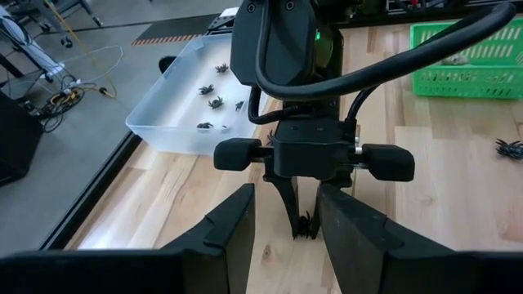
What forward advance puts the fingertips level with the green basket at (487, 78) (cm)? 23 cm
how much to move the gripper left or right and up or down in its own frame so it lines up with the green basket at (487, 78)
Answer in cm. 26 cm right, then 3 cm up
